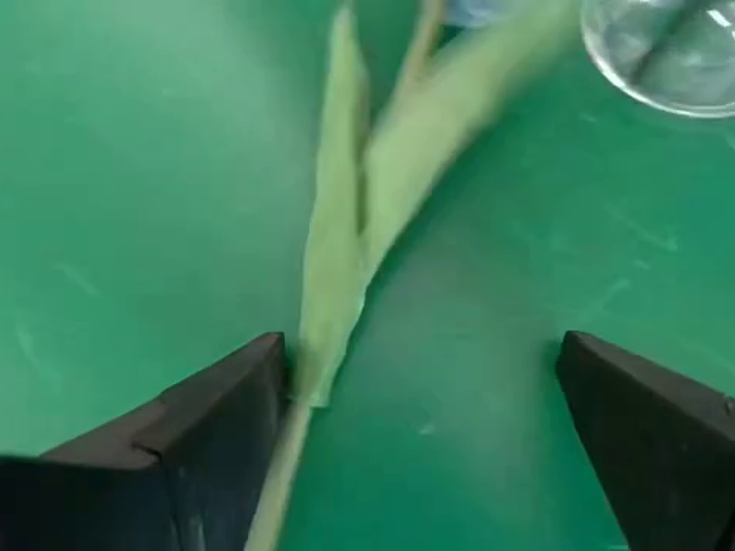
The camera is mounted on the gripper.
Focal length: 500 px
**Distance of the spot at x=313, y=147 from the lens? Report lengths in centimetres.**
12.6

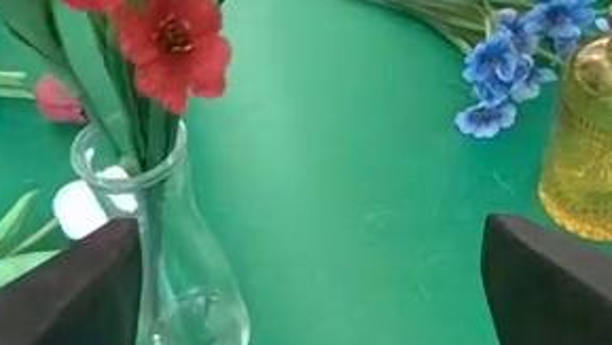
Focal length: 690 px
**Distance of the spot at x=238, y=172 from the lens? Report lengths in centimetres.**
45.1

